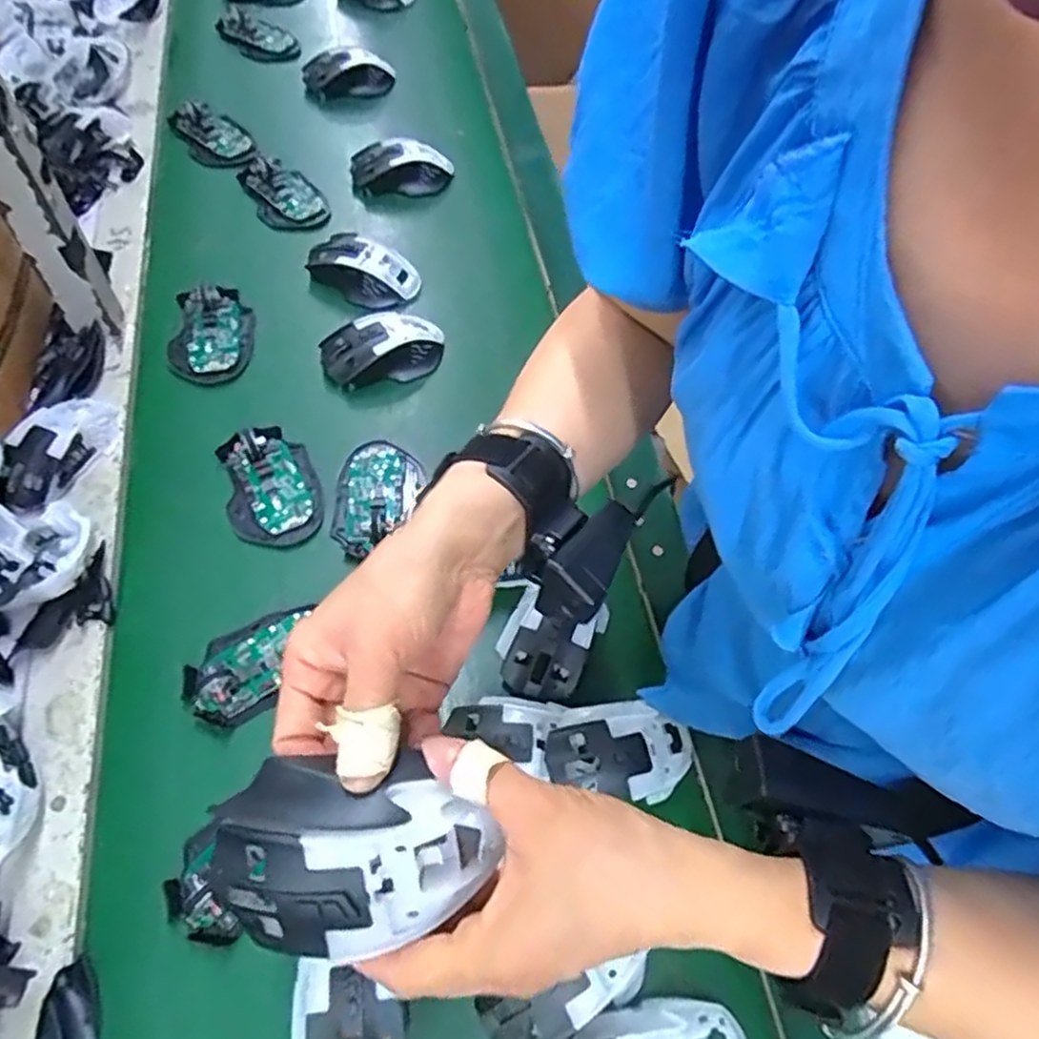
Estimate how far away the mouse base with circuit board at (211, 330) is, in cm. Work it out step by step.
Endpoints: (210, 285), (210, 386)
True span ≈ 9.5 cm
Span in the image = 386 - 285 = 101 px
Focal length ≈ 720 px
Depth = focal length * true span / span in the image = 720 * 9.5 / 101 = 67.7 cm
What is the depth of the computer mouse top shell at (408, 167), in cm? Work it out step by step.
Endpoints: (350, 167), (454, 169)
True span ≈ 11.8 cm
Span in the image = sqrt((454 - 350)^2 + (169 - 167)^2) = 104 px
Depth = focal length * true span / span in the image = 720 * 11.8 / 104 = 81.7 cm
